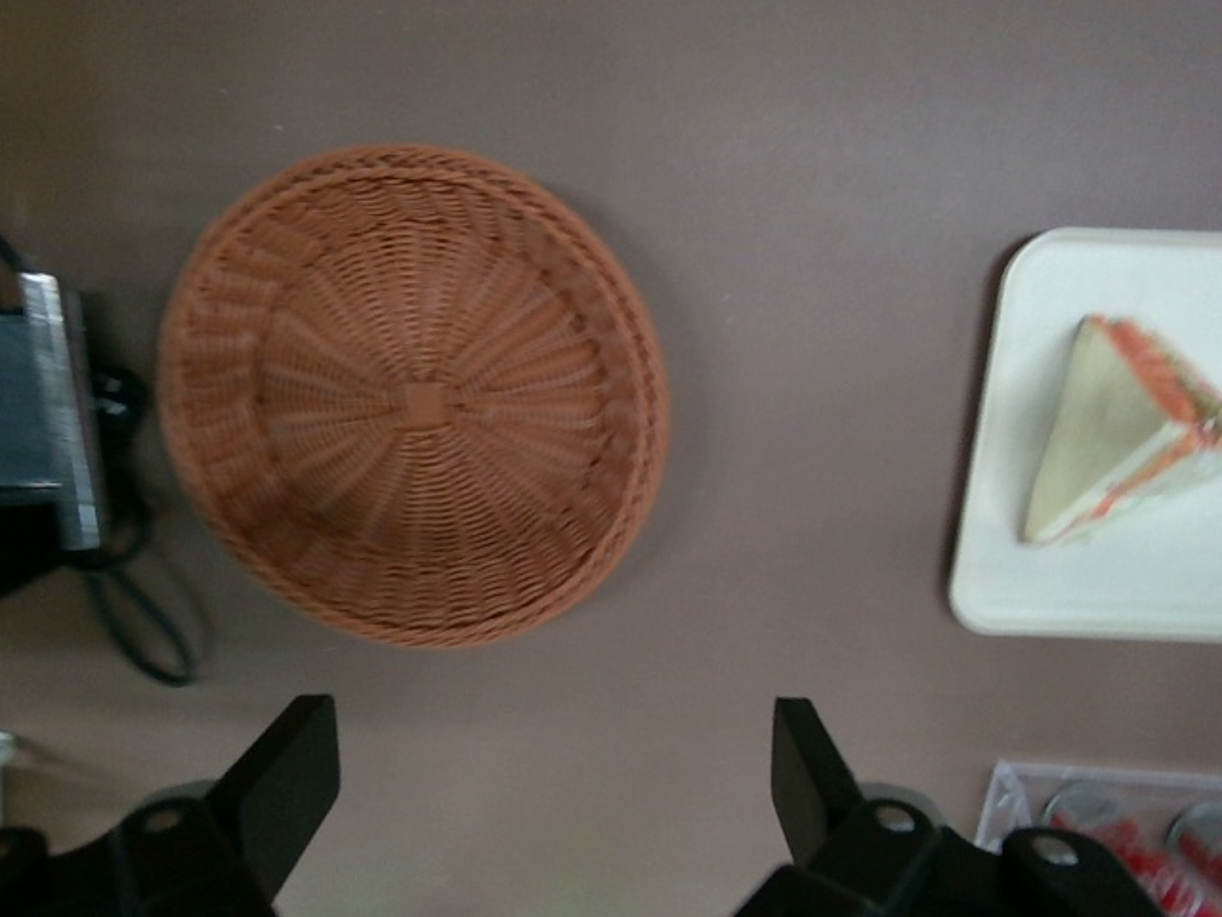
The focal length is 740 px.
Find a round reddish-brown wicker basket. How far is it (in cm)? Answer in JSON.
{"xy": [417, 409], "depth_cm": 46.9}
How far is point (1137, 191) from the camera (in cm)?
44.3
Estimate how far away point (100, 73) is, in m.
0.430
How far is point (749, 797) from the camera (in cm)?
56.5
